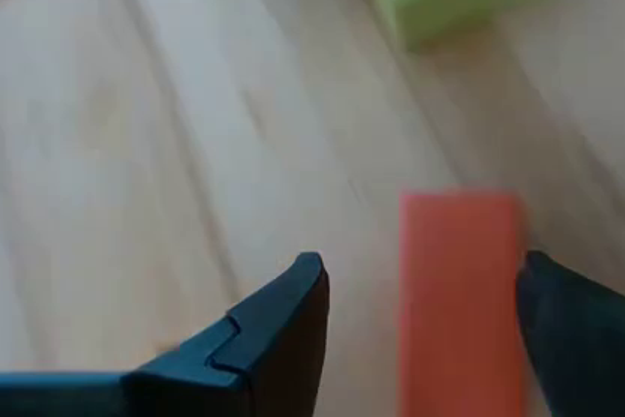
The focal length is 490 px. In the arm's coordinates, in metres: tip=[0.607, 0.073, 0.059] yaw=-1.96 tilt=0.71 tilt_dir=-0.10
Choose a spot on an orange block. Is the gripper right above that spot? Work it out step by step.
Orange block: pixel (460, 312)
Spot straight below the gripper: (427, 284)
Gap right in the image ≈ 0.008 m
Gap up in the image ≈ -0.006 m
Image right, in the arm's axes = (cos(yaw), sin(yaw)) = (cos(-1.96), sin(-1.96)) = (-0.379, -0.925)
Image up, in the arm's axes = (-sin(yaw), cos(yaw)) = (0.925, -0.379)
Move = gap right × image right + gap up × image up = 0.008 × (-0.379, -0.925) + (-0.006) × (0.925, -0.379) = (-0.009, -0.005) m
Target = tip + move = (0.607, 0.073) + (-0.009, -0.005) = (0.598, 0.068) m
Length of the move = √((-0.009)² + (-0.005)²) = 0.010 m
Lined up (within 0.02 m)? 0.010 < 0.02, so yes
